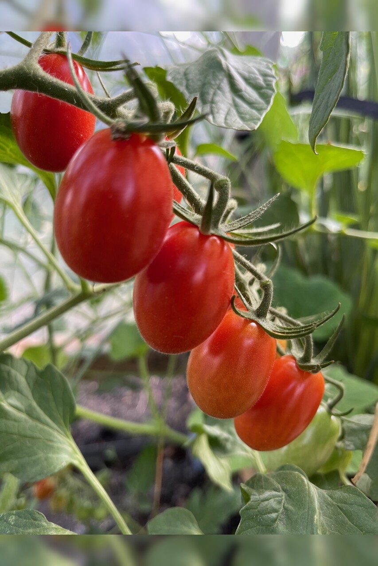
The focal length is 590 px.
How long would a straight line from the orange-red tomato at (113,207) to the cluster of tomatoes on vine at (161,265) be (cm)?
Estimated: 3 cm.
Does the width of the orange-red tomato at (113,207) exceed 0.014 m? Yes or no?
yes
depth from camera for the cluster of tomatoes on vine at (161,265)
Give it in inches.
Its depth is about 7 in.
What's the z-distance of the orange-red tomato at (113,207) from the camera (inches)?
Maybe 6 in.
